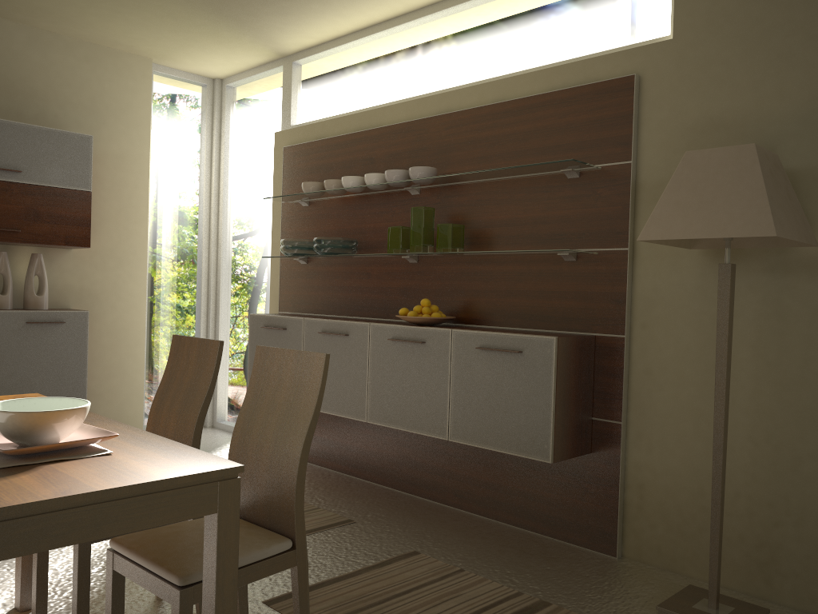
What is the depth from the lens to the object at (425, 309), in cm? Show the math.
Edge pixels: (398, 313), (446, 315)
Actual span across the line of sight ≈ 26.5 cm
Span in pixels = sqrt((446 - 398)^2 + (315 - 313)^2) = 48 px
Focal length ≈ 710 px
Distance = focal length * actual span / span in pixels = 710 * 26.5 / 48 = 392.0 cm
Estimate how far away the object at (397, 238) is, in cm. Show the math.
Edge pixels: (399, 226), (399, 253)
Actual span across the line of sight ≈ 15.8 cm
Span in pixels = 253 - 226 = 27 px
Distance = focal length * actual span / span in pixels = 710 * 15.8 / 27 = 415.5 cm
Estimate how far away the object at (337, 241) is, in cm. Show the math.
Edge pixels: (313, 241), (356, 242)
Actual span across the line of sight ≈ 28.1 cm
Span in pixels = sqrt((356 - 313)^2 + (242 - 241)^2) = 43 px
Distance = focal length * actual span / span in pixels = 710 * 28.1 / 43 = 464.0 cm
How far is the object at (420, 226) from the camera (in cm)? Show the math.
Edge pixels: (422, 206), (422, 252)
Actual span across the line of sight ≈ 25.7 cm
Span in pixels = 252 - 206 = 46 px
Distance = focal length * actual span / span in pixels = 710 * 25.7 / 46 = 396.7 cm
